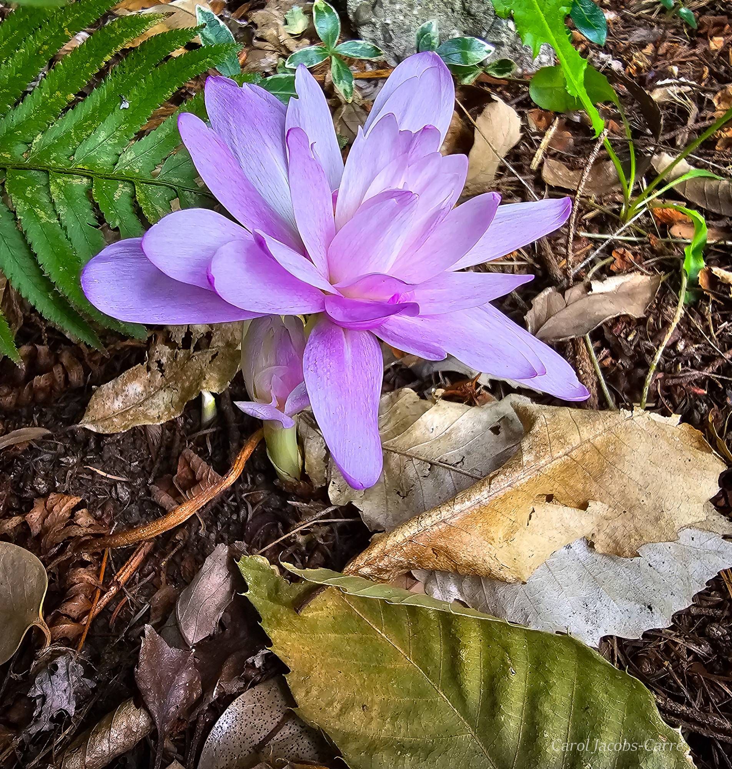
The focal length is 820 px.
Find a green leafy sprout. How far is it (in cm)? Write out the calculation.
Pixel: (461, 54)
Opposite edges: (416, 34), (509, 74)
Span in pixels = √((509 − 416)² + (74 − 34)²) = 101 px
Real span ≈ 4.3 cm
Distance = focal length × real span ÷ span in pixels = 820 × 4.3 ÷ 101 = 34.9 cm
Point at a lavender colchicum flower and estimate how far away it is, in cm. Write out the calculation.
Pixel: (340, 248)
Opposite edges: (105, 248), (586, 390)
Span in pixels = √((586 − 105)² + (390 − 248)²) = 502 px
Real span ≈ 13.1 cm
Distance = focal length × real span ÷ span in pixels = 820 × 13.1 ÷ 502 = 21.4 cm
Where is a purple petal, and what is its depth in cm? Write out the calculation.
Pixel: (149, 290)
Opposite edges: (84, 268), (255, 316)
Span in pixels = √((255 − 84)² + (316 − 268)²) = 178 px
Real span ≈ 4.6 cm
Distance = focal length × real span ÷ span in pixels = 820 × 4.6 ÷ 178 = 21.2 cm
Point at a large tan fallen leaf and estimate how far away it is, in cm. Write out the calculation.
Pixel: (562, 496)
Opposite edges: (350, 564), (712, 453)
Span in pixels = √((712 − 350)² + (564 − 453)²) = 379 px
Real span ≈ 12.3 cm
Distance = focal length × real span ÷ span in pixels = 820 × 12.3 ÷ 379 = 26.6 cm
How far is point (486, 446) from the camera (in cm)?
27.8
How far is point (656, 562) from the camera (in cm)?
26.6
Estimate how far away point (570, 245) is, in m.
0.326
